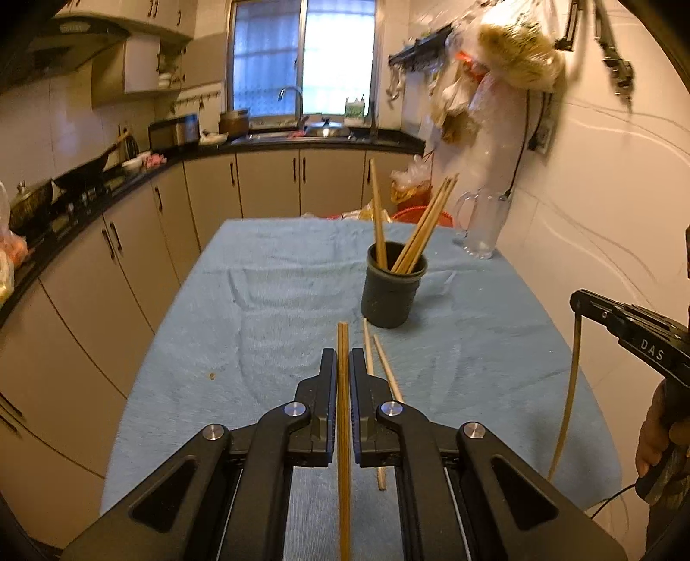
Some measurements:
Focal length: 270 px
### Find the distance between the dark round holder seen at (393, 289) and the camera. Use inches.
13.1

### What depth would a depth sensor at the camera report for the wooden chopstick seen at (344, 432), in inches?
4.5

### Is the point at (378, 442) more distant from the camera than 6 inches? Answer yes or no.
no

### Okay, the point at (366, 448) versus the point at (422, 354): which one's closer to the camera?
point at (366, 448)

